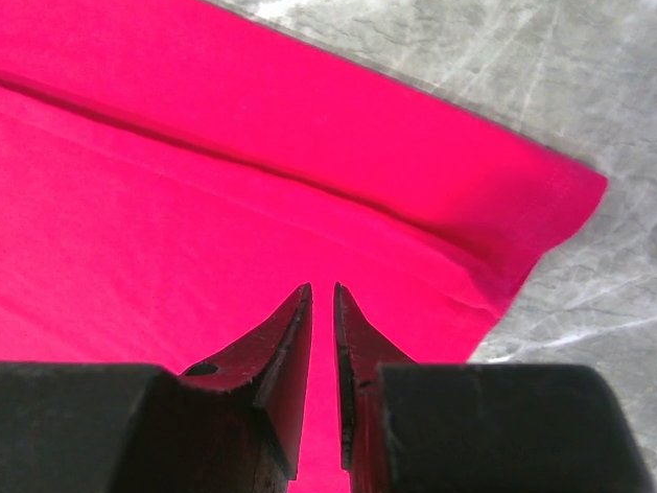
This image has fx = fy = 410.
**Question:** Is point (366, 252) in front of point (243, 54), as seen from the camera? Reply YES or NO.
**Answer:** NO

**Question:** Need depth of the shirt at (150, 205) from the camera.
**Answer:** I'd say 239 millimetres.

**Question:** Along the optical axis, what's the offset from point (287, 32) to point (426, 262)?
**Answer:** 32 millimetres more distance.

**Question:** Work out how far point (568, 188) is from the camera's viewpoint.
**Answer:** Roughly 171 millimetres.

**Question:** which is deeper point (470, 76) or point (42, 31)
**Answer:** Point (42, 31) is the more distant one.

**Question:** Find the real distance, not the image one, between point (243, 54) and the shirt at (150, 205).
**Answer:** I'd say 106 millimetres.

